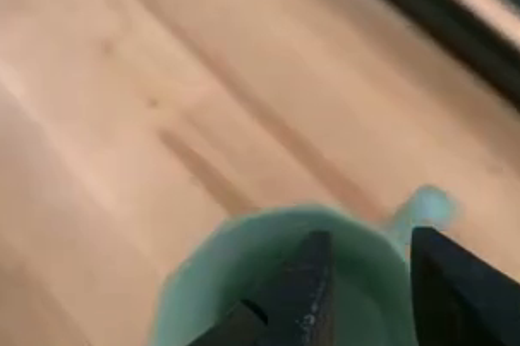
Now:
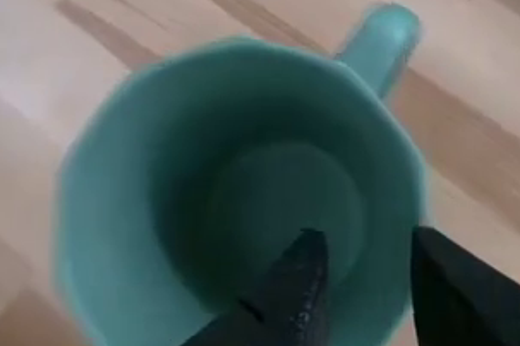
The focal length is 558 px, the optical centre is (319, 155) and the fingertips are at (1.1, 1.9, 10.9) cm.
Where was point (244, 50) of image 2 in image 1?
[316, 213]
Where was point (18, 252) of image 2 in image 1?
[88, 340]
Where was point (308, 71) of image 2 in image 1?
[360, 235]
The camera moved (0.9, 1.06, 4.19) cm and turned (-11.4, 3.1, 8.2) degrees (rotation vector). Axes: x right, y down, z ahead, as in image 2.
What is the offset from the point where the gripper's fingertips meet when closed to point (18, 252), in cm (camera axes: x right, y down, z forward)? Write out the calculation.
In image 1: (88, 340)
Lens distortion: small
Corrected for the turn = (88, 340) rotated by (11.4, -3.1, -8.2) degrees = (85, 258)
Shift in x = 85 − 18 = 67 px
Pixels from centre = 85 − 319 = -234 px
Depth = (focal length × move right − pixels from centre × move ahead) ÷ shift = (558 × 0.9 − (-234) × 4.19) ÷ 67 = (502.2 − (-980.46)) ÷ 67 = 1482.66 ÷ 67 = 22.1 cm
Right of the camera ≈ -12.1 cm
Down from the camera ≈ 3.9 cm
From the fingertips = (right, down, depth) − fingertips = (-12.1, 3.9, 22.1) − (1.1, 1.9, 10.9) = (-13.2, 2.0, 11.2) cm
Between the fingers? no
